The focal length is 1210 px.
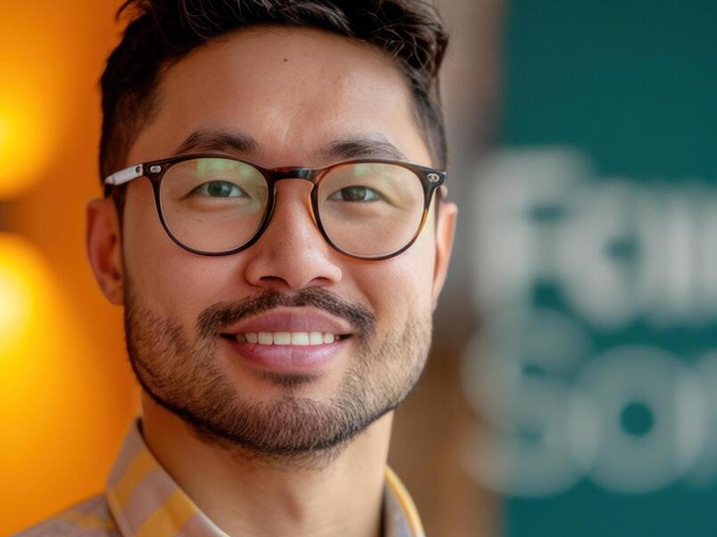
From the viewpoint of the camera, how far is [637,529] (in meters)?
3.00

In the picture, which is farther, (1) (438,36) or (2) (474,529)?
(2) (474,529)

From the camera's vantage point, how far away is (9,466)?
10.6ft

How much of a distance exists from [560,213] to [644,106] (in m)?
0.35

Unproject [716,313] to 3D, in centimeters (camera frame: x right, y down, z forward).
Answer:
(91, 11, 306)

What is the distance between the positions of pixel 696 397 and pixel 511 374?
1.53 feet

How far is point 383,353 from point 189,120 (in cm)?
34

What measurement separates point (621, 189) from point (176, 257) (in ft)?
6.60

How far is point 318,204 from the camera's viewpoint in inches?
51.4

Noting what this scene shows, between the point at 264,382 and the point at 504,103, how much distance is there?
1.98m

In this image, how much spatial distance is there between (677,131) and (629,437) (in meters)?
0.79

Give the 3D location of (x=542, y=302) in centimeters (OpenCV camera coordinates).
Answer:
(47, 9, 308)

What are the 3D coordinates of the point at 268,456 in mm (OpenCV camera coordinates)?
(-98, 203, 1299)

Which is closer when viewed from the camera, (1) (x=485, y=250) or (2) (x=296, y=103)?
(2) (x=296, y=103)

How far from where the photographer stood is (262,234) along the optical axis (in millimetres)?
1293

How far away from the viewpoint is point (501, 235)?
10.1 ft

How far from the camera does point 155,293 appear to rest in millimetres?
1315

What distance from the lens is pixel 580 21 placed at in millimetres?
3135

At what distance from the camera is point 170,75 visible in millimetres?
1398

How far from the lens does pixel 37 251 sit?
327 cm
